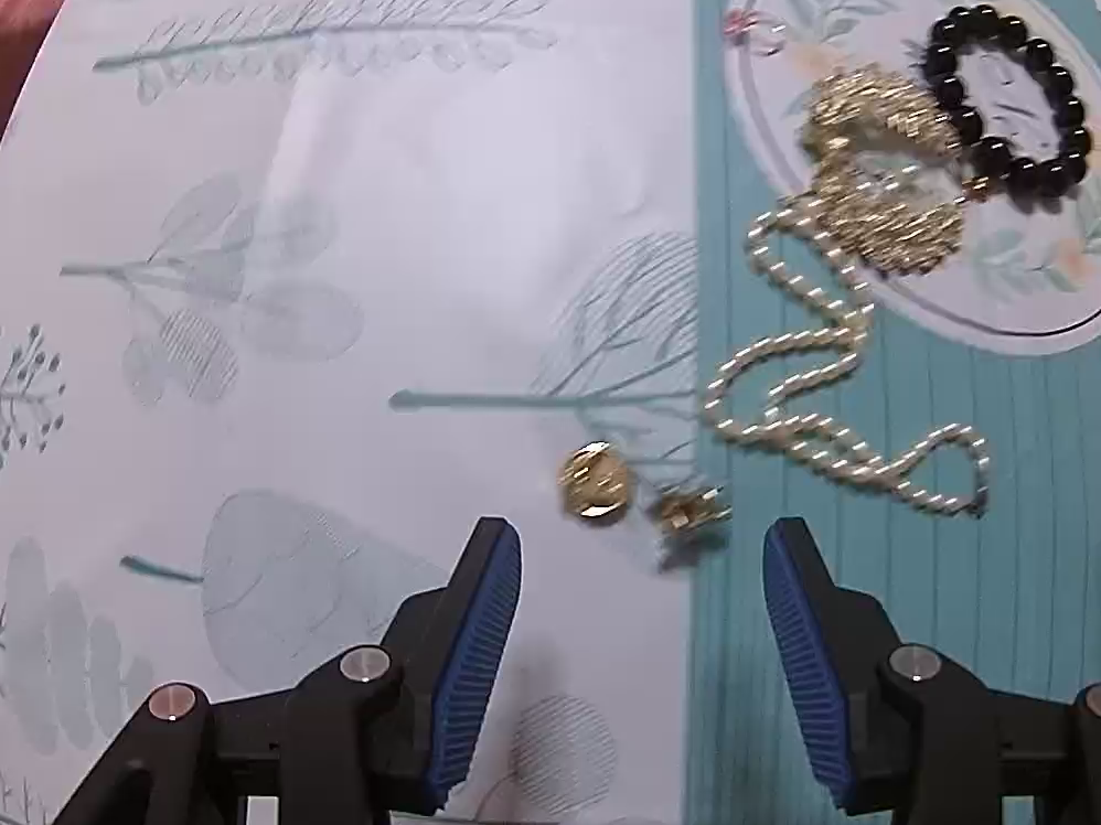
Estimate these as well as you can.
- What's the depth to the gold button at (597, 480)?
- 0.182m
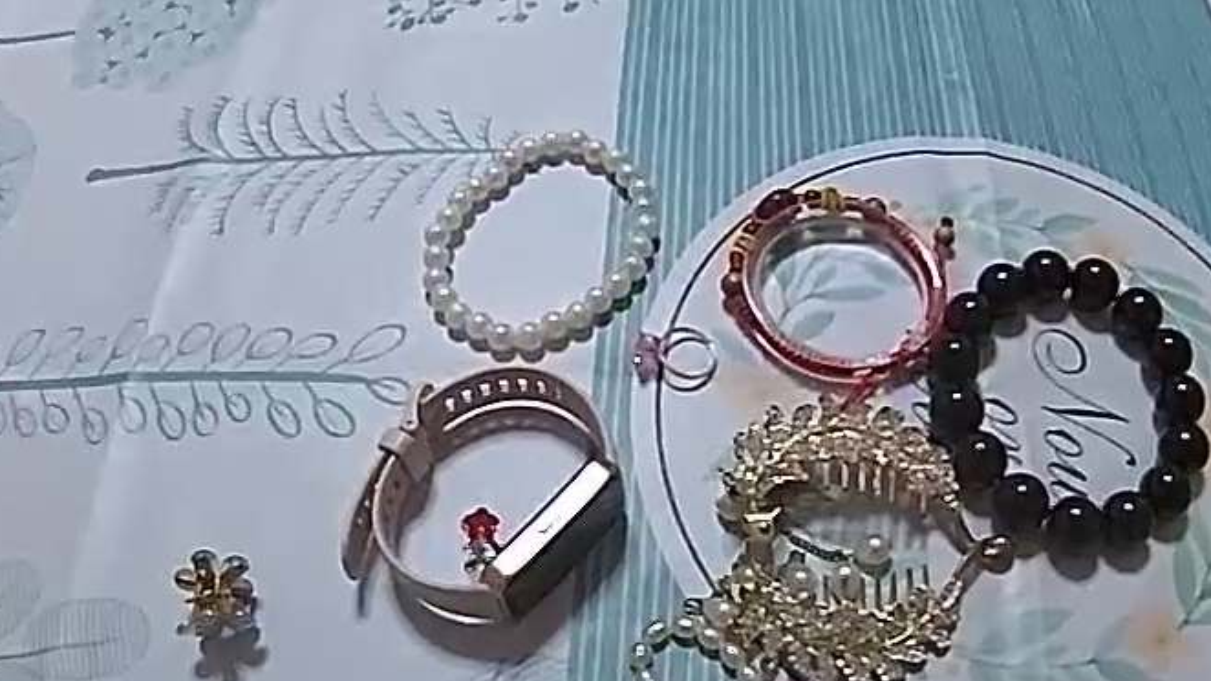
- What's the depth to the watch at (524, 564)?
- 0.264m
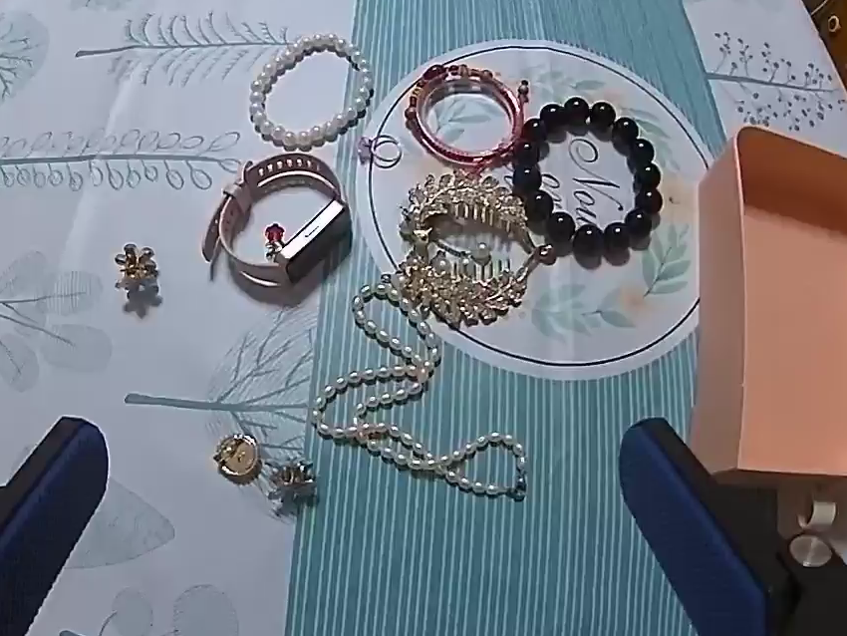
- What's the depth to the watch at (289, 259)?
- 0.273m
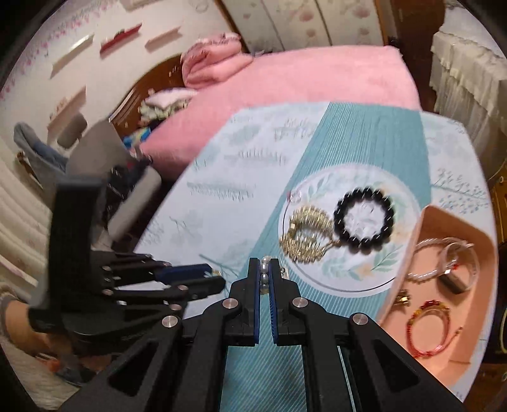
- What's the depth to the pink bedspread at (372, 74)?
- 0.680m
